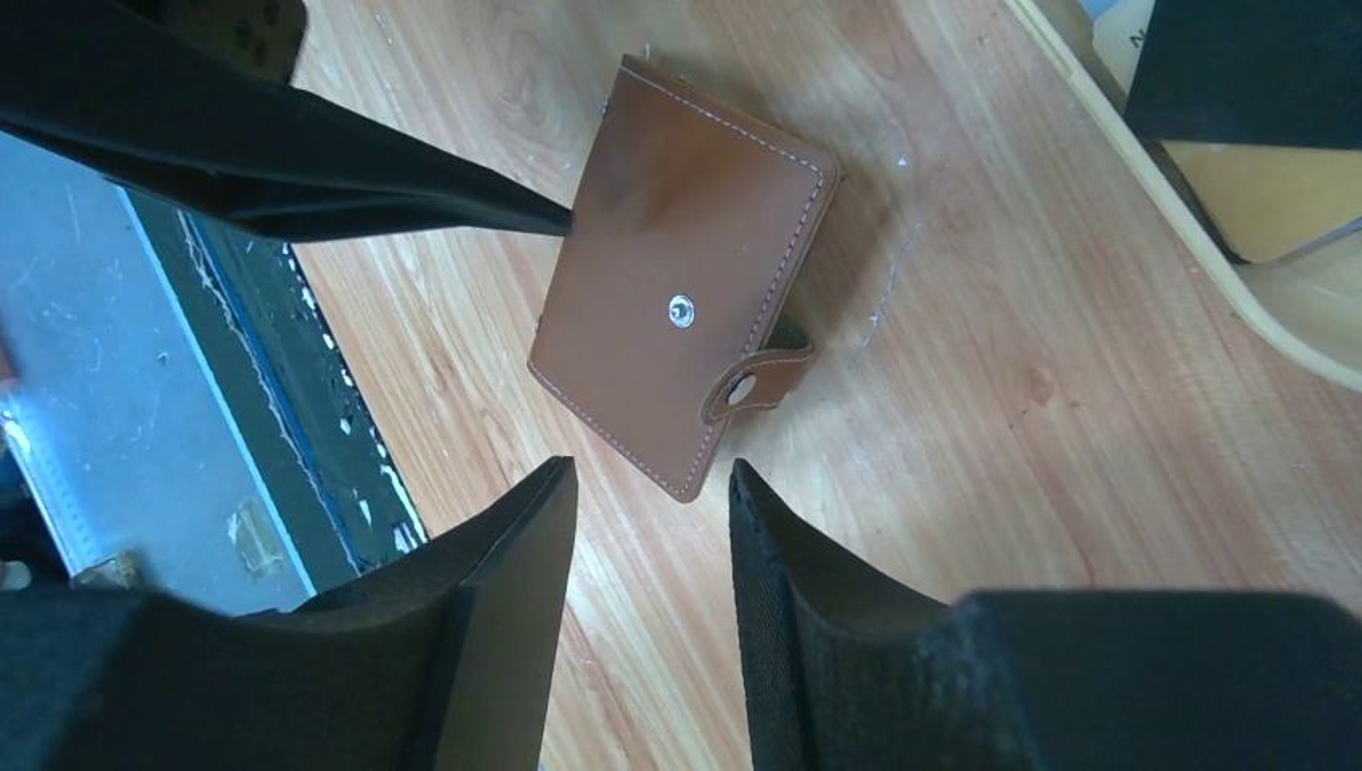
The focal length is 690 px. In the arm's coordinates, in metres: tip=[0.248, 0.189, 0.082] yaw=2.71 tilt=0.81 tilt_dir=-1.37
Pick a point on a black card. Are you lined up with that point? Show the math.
Black card: at (1250, 63)
Spot straight below the gripper: (739, 420)
Offset right in the image ≈ 0.096 m
Offset up in the image ≈ 0.081 m
Image right, in the arm's axes = (cos(yaw), sin(yaw)) = (cos(2.71), sin(2.71)) = (-0.908, 0.418)
Image up, in the arm's axes = (-sin(yaw), cos(yaw)) = (-0.418, -0.908)
Move = offset right * image right + offset up * image up = 0.096 * (-0.908, 0.418) + 0.081 * (-0.418, -0.908) = (-0.121, -0.033) m
Goal = tip + move = (0.248, 0.189) + (-0.121, -0.033) = (0.127, 0.156) m
Length of the move = sqrt((-0.121)^2 + (-0.033)^2) = 0.125 m
Lined up (within 0.02 m)? 0.125 >= 0.02, so no
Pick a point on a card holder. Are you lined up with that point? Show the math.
Card holder: at (668, 349)
Spot straight below the gripper: (739, 420)
Offset right in the image ≈ -0.023 m
Offset up in the image ≈ 0.017 m
Image right, in the arm's axes = (cos(yaw), sin(yaw)) = (cos(2.71), sin(2.71)) = (-0.908, 0.418)
Image up, in the arm's axes = (-sin(yaw), cos(yaw)) = (-0.418, -0.908)
Move = offset right * image right + offset up * image up = -0.023 * (-0.908, 0.418) + 0.017 * (-0.418, -0.908) = (0.014, -0.025) m
Goal = tip + move = (0.248, 0.189) + (0.014, -0.025) = (0.262, 0.164) m
Length of the move = sqrt(0.014^2 + (-0.025)^2) = 0.029 m
Lined up (within 0.02 m)? 0.029 >= 0.02, so no
